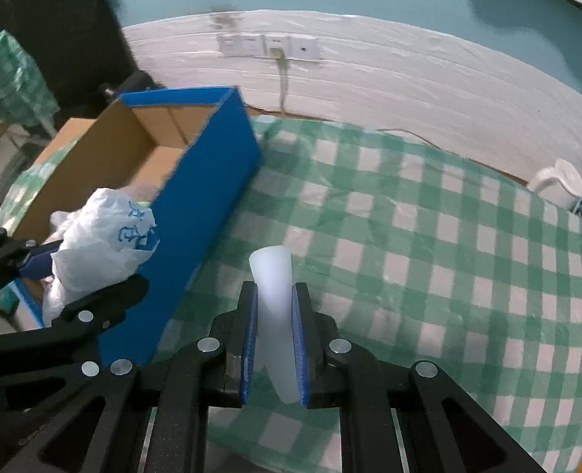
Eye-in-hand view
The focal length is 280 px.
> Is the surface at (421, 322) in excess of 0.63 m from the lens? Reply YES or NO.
NO
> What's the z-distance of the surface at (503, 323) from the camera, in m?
about 0.254 m
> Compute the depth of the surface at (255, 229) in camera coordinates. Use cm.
about 31.6 cm
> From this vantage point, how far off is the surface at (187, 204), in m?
about 0.243 m
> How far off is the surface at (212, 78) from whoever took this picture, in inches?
about 35.5 in
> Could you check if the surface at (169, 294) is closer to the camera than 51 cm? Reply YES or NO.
YES
